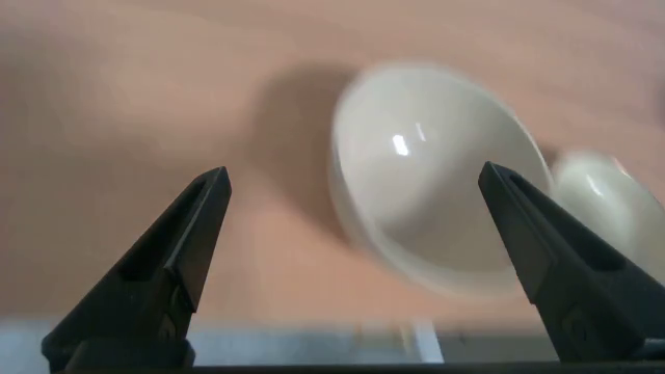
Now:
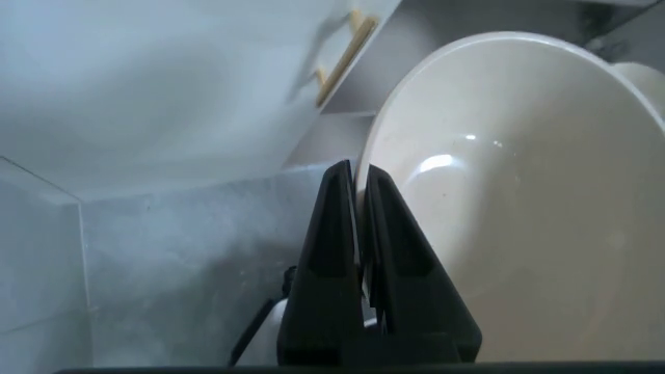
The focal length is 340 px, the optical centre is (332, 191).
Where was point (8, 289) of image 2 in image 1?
out of view
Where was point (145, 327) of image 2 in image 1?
out of view
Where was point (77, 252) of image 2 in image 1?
out of view
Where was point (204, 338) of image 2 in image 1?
out of view
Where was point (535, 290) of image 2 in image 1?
out of view
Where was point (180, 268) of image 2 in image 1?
out of view
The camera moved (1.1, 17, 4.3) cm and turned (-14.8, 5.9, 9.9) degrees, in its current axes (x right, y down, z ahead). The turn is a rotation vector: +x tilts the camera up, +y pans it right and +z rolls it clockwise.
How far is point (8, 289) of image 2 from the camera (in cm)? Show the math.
In image 1: out of view, so can't triangulate
Estimated depth ≈ 47.1 cm
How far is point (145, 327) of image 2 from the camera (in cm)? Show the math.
In image 1: out of view, so can't triangulate
Estimated depth ≈ 75.6 cm
